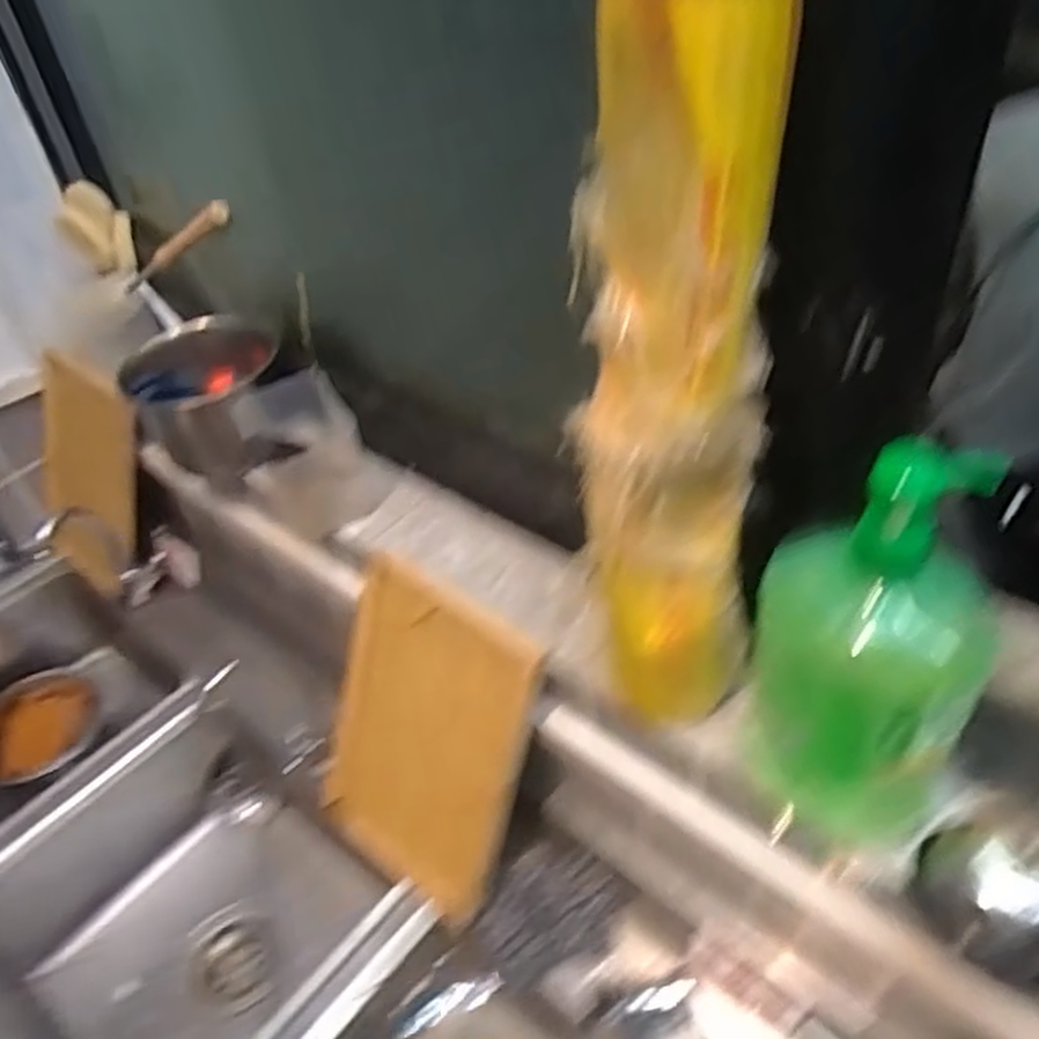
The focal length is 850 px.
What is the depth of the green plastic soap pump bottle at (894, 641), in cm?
47.7
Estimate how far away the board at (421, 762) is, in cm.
75.8
